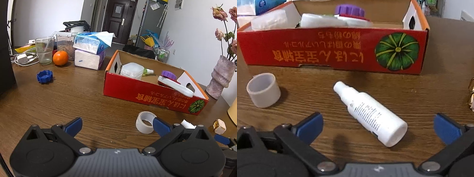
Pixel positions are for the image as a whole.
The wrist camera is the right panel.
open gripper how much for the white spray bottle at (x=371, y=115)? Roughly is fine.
3 centimeters.
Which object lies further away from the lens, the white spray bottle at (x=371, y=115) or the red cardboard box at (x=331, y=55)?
The red cardboard box.
